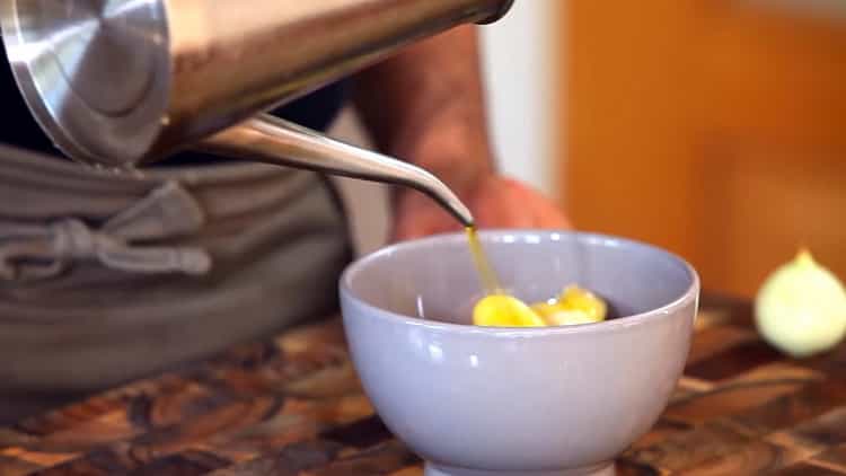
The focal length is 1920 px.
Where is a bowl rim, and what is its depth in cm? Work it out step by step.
Position in the image: (521, 329)
Edges: (338, 285), (697, 285)
Size in pixels = 697 − 338 = 359 px
True size ≈ 14.0 cm
Depth = focal length × true size / size in pixels = 1920 × 14.0 / 359 = 74.9 cm
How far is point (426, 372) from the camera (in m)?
0.732
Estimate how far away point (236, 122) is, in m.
0.651
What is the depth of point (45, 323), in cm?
98.0
